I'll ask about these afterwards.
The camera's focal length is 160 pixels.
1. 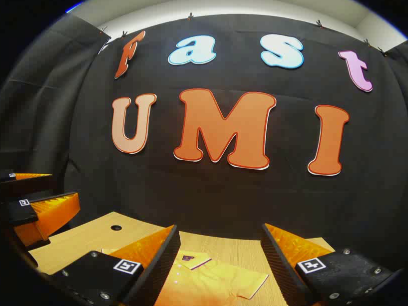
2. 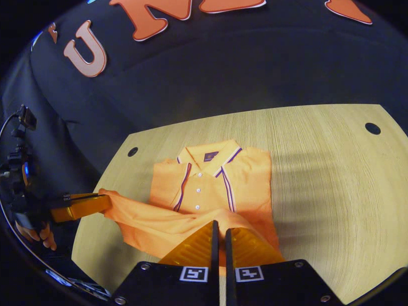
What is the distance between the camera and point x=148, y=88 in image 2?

48.8 cm

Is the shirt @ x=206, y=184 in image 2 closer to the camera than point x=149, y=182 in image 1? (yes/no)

yes

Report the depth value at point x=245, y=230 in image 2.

11.8 cm

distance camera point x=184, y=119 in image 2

59.6 cm

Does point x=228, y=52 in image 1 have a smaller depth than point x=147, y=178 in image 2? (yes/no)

no

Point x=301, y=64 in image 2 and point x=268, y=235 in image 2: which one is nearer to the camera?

point x=268, y=235 in image 2

